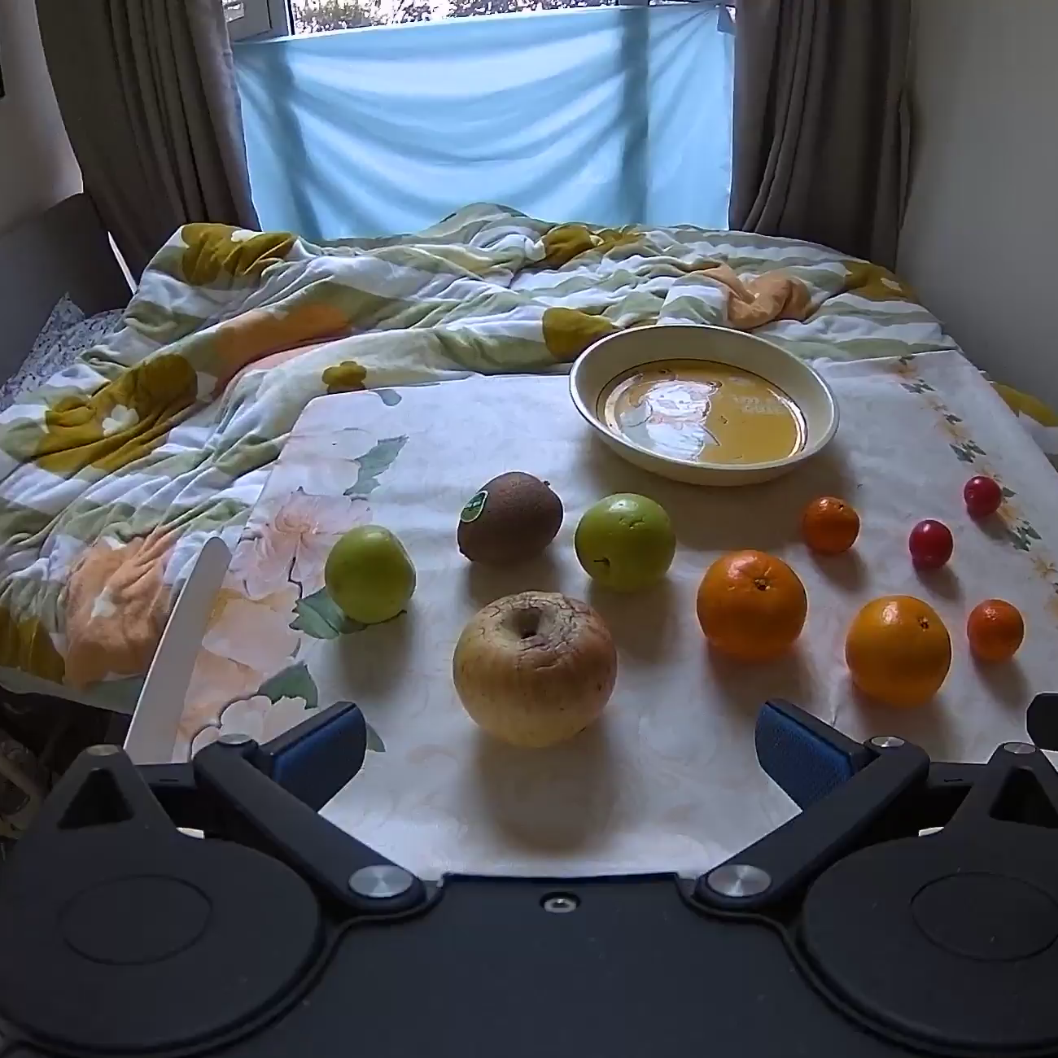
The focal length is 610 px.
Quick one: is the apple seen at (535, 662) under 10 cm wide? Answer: yes
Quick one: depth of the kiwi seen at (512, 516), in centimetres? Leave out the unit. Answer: 33.0
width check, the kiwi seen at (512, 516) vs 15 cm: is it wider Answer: no
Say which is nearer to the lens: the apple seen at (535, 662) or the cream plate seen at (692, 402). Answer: apple
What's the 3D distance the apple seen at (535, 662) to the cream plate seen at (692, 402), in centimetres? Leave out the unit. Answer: 28.8
